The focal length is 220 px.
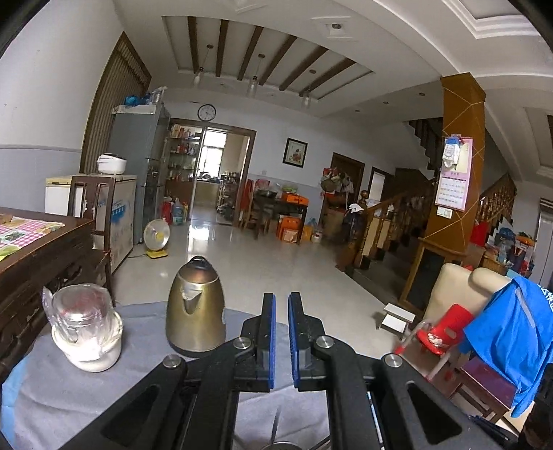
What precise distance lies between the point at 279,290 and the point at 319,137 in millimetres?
3699

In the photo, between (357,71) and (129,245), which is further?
(357,71)

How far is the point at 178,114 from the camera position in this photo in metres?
3.74

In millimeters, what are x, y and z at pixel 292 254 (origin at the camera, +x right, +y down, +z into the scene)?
(255, 461, 3461)

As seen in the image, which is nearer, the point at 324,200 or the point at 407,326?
the point at 407,326

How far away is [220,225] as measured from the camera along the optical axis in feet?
14.22

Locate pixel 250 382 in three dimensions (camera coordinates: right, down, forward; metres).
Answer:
(-0.009, 0.053, 0.061)

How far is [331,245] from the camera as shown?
4.55m

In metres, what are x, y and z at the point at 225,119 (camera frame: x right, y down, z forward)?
(-1.014, -2.104, 4.038)

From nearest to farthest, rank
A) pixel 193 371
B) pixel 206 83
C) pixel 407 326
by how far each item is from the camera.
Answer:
1. pixel 193 371
2. pixel 407 326
3. pixel 206 83

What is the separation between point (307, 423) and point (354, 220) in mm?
2895

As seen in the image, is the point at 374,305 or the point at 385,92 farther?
the point at 385,92

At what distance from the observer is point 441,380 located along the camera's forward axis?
37.57 inches

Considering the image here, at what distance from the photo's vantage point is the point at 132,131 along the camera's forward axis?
2.13 m

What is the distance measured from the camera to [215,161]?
4455 millimetres

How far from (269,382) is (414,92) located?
3777 millimetres

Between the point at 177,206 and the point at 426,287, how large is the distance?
3950 mm

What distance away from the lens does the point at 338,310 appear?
1963 mm

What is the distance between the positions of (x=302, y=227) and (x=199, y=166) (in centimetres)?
244.2

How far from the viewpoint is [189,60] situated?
2590 mm

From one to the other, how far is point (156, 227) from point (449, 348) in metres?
2.85

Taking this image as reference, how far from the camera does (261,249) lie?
3388 mm

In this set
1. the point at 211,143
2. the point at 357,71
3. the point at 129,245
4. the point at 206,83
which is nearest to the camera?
the point at 129,245
